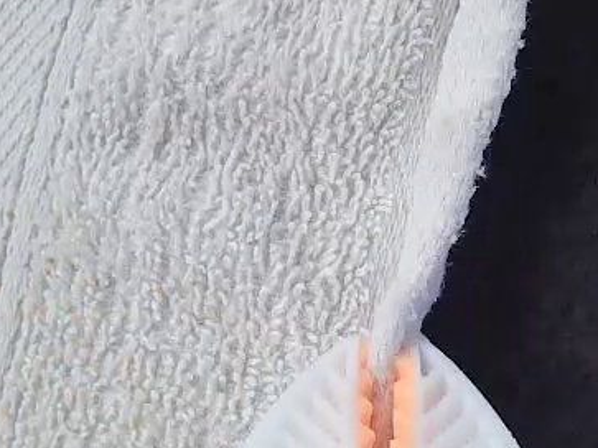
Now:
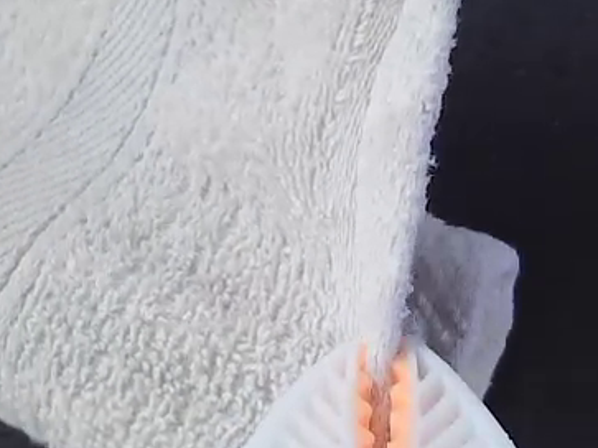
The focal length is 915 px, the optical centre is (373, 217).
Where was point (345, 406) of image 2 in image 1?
moved
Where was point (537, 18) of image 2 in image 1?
out of view
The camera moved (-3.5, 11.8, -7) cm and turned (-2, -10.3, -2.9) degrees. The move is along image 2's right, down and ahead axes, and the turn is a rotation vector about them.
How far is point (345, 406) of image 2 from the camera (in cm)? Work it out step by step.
Same point in image 1: it moved, so can't triangulate
Depth ~ 13.1 cm
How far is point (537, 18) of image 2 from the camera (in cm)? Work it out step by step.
Same point in image 1: out of view, so can't triangulate
Depth ~ 18.4 cm
